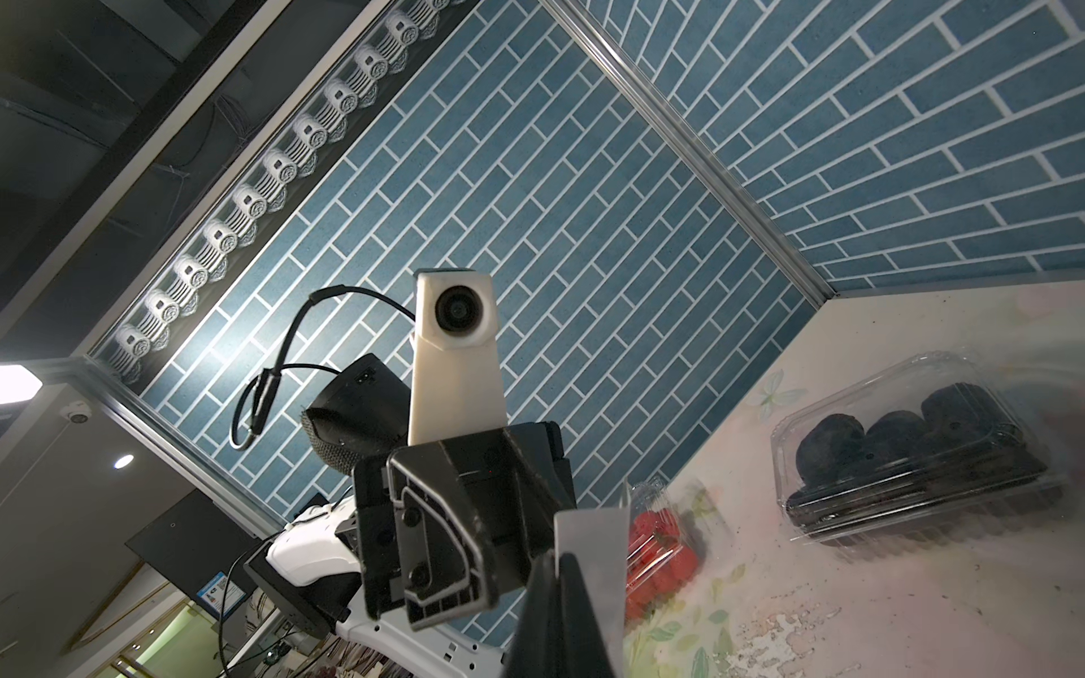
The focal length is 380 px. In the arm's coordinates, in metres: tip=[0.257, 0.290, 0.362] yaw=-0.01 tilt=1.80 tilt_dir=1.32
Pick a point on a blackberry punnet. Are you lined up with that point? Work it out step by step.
Blackberry punnet: pixel (905, 452)
Going straight down, the gripper lands at: (603, 621)
Offset right in the picture ~ 0.177 m
Offset up in the picture ~ 0.237 m
Picture right, in the arm's axes = (cos(yaw), sin(yaw)) = (cos(-0.01), sin(-0.01)) = (1.000, -0.010)
Picture up, in the arm's axes = (-sin(yaw), cos(yaw)) = (0.010, 1.000)
Move = offset right * picture right + offset up * picture up = 0.177 * (1.000, -0.010) + 0.237 * (0.010, 1.000) = (0.179, 0.235) m
New position = tip + move = (0.257, 0.290) + (0.179, 0.235) = (0.436, 0.525) m
Length of the move = sqrt(0.179**2 + 0.235**2) = 0.295 m
Lined up (within 0.02 m)? 0.295 >= 0.02, so no
